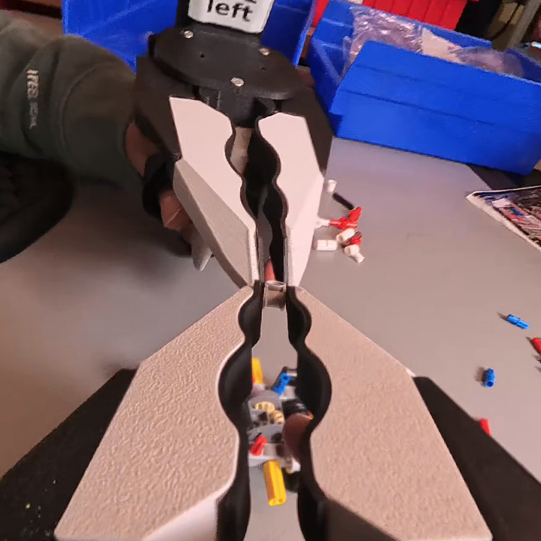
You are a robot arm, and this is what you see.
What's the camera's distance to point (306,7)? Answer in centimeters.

Looks like 64.3 cm.

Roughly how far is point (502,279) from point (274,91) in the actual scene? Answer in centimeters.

26.1 cm

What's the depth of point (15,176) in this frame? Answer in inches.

11.9 in or so.

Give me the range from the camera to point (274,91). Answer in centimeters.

22.7 cm from the camera.

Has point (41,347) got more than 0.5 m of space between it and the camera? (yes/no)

no

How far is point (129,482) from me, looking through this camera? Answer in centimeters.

It's roughly 6.8 cm from the lens.

